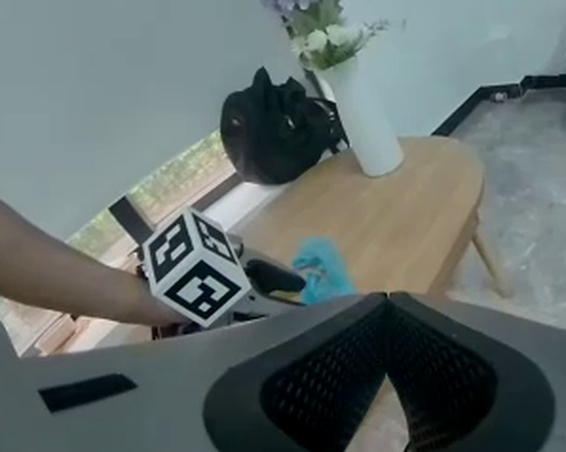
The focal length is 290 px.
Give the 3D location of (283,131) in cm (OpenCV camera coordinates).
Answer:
(-0.6, -27.9, 85.7)

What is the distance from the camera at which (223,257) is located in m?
0.289

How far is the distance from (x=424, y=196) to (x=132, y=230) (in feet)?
3.290

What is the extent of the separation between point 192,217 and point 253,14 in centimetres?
104.8

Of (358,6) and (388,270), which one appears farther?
(358,6)

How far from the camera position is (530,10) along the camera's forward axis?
804 mm

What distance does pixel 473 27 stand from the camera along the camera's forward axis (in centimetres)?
111.4

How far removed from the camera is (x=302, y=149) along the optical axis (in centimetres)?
90.7

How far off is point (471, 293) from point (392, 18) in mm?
1127

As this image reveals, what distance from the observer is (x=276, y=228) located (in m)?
0.626

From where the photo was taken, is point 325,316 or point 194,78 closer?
point 325,316

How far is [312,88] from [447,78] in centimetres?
75.2

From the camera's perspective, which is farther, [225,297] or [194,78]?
[194,78]

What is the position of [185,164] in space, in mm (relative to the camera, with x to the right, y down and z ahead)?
(-400, -232, 1189)

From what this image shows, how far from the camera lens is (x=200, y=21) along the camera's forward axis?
0.908 meters

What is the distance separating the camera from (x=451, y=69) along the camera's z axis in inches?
46.67

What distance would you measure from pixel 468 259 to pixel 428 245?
56.2 cm

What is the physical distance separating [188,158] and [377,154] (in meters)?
0.881

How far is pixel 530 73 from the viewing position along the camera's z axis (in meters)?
1.049

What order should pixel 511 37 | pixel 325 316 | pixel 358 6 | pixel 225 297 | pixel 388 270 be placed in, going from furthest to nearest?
1. pixel 511 37
2. pixel 358 6
3. pixel 388 270
4. pixel 225 297
5. pixel 325 316

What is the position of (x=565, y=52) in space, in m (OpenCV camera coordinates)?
(1.420, -0.861, 0.808)

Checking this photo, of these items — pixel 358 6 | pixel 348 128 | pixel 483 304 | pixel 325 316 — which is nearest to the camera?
pixel 325 316

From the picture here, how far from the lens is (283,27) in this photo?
3.397 feet
